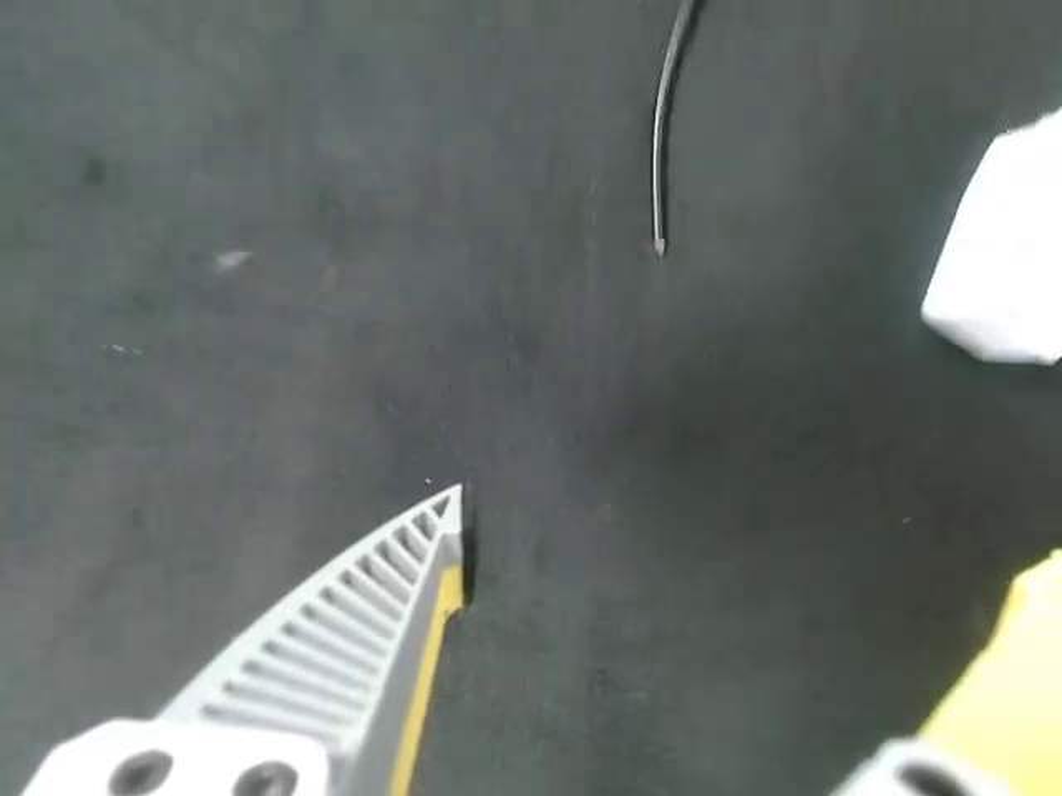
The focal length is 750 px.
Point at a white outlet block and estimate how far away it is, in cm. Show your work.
Position in the image: (1006, 247)
Opposite edges: (991, 143), (991, 360)
Apparent size = 360 - 143 = 217 px
Physical size ≈ 5.3 cm
Depth = focal length × physical size / apparent size = 750 × 5.3 / 217 = 18.3 cm
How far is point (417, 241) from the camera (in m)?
0.19
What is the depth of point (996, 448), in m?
0.19
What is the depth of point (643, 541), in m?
0.19
